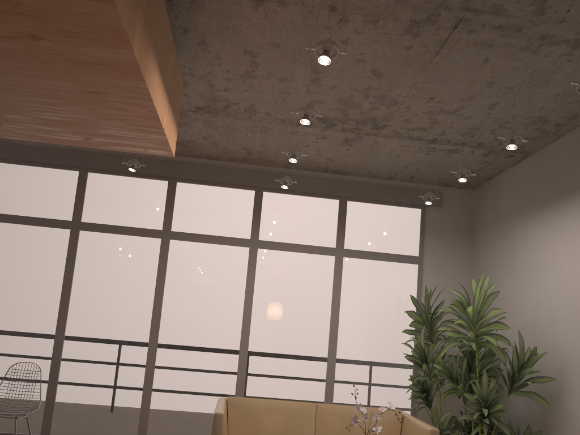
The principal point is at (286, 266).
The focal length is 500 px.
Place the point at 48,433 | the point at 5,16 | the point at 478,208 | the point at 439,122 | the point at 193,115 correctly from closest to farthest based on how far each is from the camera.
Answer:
the point at 5,16
the point at 439,122
the point at 193,115
the point at 48,433
the point at 478,208

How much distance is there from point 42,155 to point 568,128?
5419 mm

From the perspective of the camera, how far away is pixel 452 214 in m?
6.14

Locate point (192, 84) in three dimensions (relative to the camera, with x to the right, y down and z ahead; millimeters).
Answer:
(-774, -1500, 4121)

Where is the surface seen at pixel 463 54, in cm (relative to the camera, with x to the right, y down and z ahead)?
(119, -143, 337)

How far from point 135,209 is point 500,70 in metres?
4.03

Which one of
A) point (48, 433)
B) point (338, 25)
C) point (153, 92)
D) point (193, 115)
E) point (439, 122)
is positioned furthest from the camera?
point (48, 433)

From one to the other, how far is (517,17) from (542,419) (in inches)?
129

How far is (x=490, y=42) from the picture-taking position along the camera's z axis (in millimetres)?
3211

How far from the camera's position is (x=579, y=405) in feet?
12.9

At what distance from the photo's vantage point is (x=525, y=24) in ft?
9.86

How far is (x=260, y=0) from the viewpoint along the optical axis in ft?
9.84

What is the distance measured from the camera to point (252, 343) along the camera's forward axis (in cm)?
572

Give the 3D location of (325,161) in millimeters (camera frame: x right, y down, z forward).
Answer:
(442, -1186, 5649)

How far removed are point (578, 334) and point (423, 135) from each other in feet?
7.18

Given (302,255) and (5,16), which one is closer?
(5,16)

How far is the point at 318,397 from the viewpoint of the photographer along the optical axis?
5713mm

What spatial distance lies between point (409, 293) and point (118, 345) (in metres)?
3.41

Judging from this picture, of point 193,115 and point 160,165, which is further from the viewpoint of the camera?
point 160,165

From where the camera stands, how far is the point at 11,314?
5520mm

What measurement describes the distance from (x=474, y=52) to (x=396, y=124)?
125 centimetres

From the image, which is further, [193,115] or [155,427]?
[155,427]

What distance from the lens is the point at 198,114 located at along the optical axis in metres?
4.69
